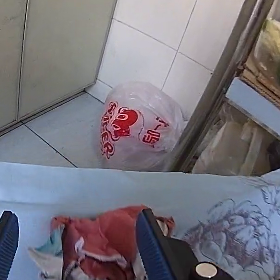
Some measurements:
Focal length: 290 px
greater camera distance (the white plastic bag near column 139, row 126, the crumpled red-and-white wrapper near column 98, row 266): white plastic bag
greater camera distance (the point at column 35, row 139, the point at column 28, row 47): point at column 35, row 139
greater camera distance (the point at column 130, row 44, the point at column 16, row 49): point at column 130, row 44
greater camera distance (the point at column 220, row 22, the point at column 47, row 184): point at column 220, row 22
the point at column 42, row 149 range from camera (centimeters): 83.0
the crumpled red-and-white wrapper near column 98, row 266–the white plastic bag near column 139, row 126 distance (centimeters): 68.2
